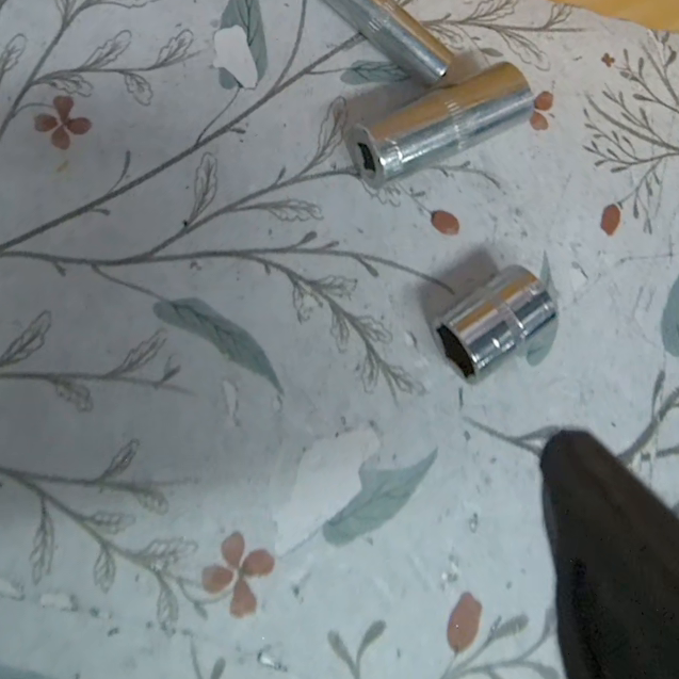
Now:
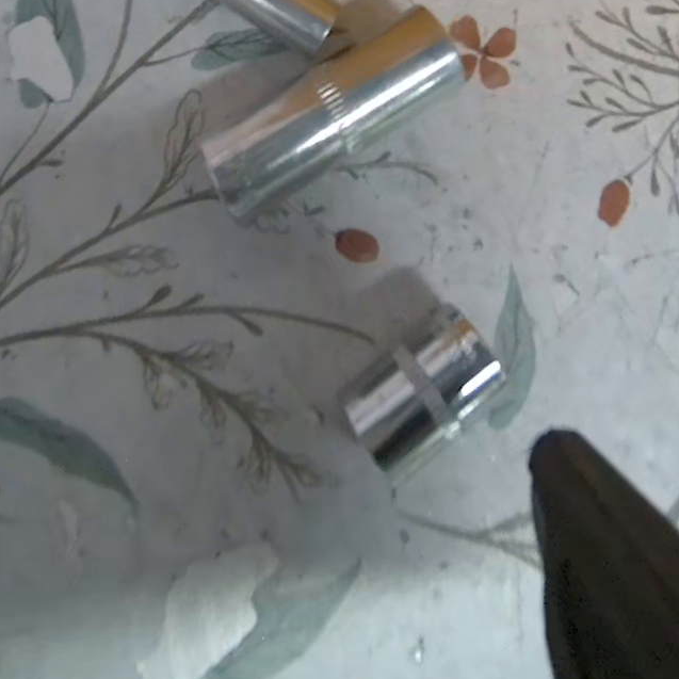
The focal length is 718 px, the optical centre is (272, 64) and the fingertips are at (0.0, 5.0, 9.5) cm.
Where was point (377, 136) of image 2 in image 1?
[467, 148]
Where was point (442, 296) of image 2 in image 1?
[500, 266]
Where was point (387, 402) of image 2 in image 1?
[482, 329]
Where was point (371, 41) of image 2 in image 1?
[465, 82]
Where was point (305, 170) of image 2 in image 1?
[425, 161]
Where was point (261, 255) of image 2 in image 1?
[380, 219]
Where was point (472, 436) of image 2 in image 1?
[515, 369]
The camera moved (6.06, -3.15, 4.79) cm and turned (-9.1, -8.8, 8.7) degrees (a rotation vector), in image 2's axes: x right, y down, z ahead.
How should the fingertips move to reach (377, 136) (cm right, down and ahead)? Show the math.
Match in image 1: (467, 148)
Lens distortion: small
With the camera's turn undone = (467, 148) rotated by (9.1, 8.8, -8.7) degrees = (593, -6)
Shift in x = 593 − 377 = 216 px
Pixels from centre = 593 − 272 = 321 px
Depth = (focal length × move right − pixels from centre × move ahead) ÷ shift = (718 × 6.06 − 321 × 4.79) ÷ 216 = (4351.08 − 1537.59) ÷ 216 = 2813.49 ÷ 216 = 13.0 cm
Right of the camera = (x − centre x) × depth ÷ focal length = (377 − 272) × 13.0 ÷ 718 = 1.9 cm
Down from the camera = (y − centre y) × depth ÷ focal length = (136 − 64) × 13.0 ÷ 718 = 1.3 cm
From the fingertips = (right, down, depth) − fingertips = (1.9, 1.3, 13.0) − (0.0, 5.0, 9.5) = (1.9, -3.7, 3.5) cm
Between the fingers? no
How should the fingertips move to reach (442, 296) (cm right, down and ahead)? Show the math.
Match in image 1: (500, 266)
Lens distortion: small
With the camera's turn undone = (500, 266) rotated by (9.1, 8.8, -8.7) degrees = (641, 110)
Shift in x = 641 − 442 = 199 px
Pixels from centre = 641 − 272 = 369 px
Depth = (focal length × move right − pixels from centre × move ahead) ÷ shift = (718 × 6.06 − 369 × 4.79) ÷ 199 = (4351.08 − 1767.51) ÷ 199 = 2583.57 ÷ 199 = 13.0 cm
Right of the camera ≈ 3.1 cm
Down from the camera ≈ 4.0 cm
From the fingertips = (right, down, depth) − fingertips = (3.1, 4.0, 13.0) − (0.0, 5.0, 9.5) = (3.1, -1.0, 3.5) cm
Between the fingers? no
